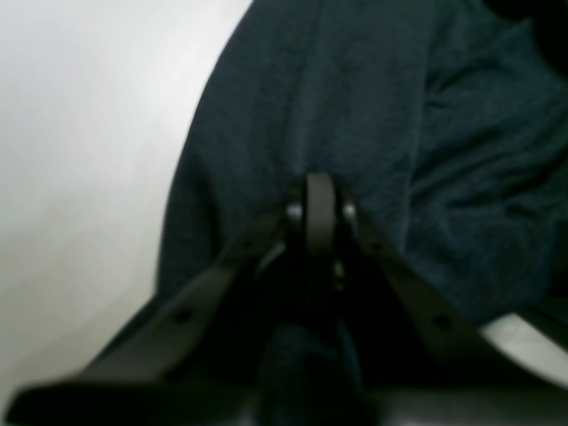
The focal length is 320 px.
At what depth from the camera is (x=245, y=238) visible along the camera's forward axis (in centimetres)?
8.9

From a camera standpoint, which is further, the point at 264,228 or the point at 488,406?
the point at 264,228

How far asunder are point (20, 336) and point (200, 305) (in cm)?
9.1

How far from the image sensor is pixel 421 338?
0.056m

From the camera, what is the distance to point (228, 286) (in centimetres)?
7.2

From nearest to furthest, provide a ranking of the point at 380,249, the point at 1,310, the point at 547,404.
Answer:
the point at 547,404, the point at 380,249, the point at 1,310

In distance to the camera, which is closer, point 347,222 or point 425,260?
point 347,222

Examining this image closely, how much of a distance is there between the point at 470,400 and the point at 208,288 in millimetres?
52

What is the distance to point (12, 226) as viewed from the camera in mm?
121

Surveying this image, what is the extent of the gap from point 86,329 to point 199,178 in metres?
0.067

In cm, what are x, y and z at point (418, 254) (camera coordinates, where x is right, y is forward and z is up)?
(5.7, 13.0, -1.7)

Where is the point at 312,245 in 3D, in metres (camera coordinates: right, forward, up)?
(0.009, 0.097, -0.010)

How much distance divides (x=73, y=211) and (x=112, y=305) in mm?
38

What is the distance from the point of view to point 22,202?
0.404 feet

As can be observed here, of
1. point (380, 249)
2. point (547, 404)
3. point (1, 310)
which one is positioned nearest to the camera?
point (547, 404)

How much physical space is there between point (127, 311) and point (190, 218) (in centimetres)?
4.1

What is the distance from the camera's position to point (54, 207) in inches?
4.92

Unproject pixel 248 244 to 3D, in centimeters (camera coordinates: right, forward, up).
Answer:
(-0.9, 8.7, -0.8)

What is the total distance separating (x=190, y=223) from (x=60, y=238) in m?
0.047

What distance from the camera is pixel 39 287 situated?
120mm

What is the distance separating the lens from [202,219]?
122mm

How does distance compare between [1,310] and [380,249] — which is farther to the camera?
[1,310]

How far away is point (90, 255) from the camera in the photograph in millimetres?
124
